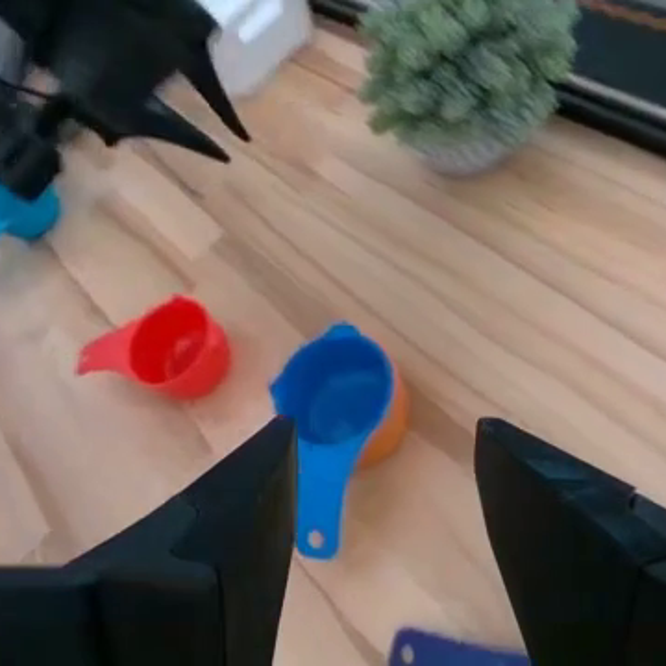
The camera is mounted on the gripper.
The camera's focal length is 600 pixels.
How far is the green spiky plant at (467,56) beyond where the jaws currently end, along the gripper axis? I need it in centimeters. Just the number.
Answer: 34.8
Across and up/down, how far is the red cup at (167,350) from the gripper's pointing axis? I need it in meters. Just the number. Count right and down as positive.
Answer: [-0.152, 0.130]
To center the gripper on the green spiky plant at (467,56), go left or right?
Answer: right
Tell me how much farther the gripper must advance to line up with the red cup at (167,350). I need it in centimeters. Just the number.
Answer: 36.7
